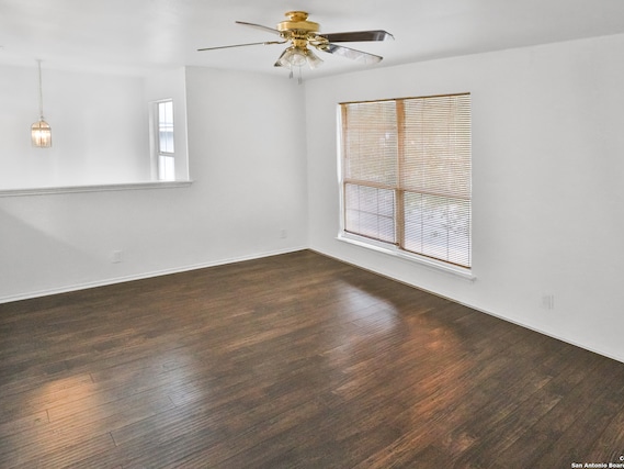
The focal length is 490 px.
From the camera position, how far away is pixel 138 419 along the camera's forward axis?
8.91ft

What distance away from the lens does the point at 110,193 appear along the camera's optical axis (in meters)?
5.19

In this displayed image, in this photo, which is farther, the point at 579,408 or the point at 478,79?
the point at 478,79

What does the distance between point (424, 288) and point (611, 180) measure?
6.73 ft

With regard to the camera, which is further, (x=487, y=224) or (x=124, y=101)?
(x=124, y=101)

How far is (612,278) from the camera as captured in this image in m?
3.36

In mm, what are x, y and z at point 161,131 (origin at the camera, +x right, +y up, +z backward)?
(-2038, 1399, -6602)

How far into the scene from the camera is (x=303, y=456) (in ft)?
7.80

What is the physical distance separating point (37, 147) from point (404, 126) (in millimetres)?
4478

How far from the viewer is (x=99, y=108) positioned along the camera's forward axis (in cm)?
644

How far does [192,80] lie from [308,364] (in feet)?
11.6

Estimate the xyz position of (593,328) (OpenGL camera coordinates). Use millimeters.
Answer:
(2046, -684, -3512)

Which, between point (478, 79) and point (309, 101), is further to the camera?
point (309, 101)

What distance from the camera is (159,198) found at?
5483 millimetres

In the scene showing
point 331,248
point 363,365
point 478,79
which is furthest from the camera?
point 331,248

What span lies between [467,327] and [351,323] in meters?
0.94

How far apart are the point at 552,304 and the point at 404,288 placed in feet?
5.00

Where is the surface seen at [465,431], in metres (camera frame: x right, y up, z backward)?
(0.81, -1.04, -2.56)

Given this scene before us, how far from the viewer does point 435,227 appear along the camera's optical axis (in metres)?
4.78

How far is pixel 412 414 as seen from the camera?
8.92ft

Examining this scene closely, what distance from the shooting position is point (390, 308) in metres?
4.42

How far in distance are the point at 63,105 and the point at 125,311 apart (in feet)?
10.6

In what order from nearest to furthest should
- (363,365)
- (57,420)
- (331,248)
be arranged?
(57,420)
(363,365)
(331,248)
